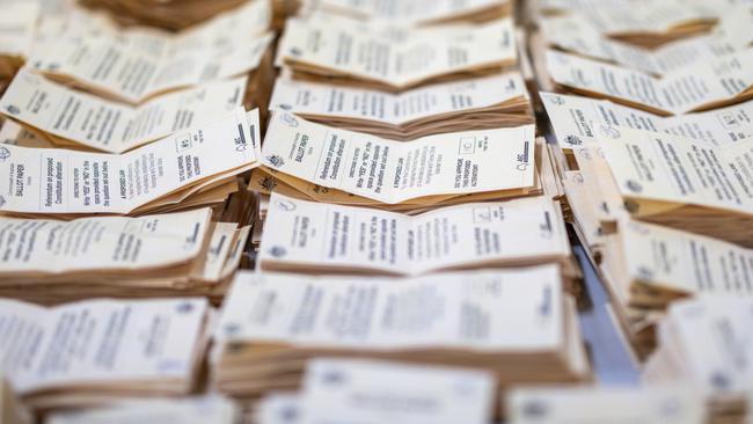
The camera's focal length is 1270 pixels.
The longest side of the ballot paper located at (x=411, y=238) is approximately 20.2 centimetres.
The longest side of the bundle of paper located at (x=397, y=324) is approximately 21.3 centimetres.
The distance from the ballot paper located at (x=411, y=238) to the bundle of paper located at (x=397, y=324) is 11.0 centimetres.
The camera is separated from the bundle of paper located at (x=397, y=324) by 75.6 centimetres.
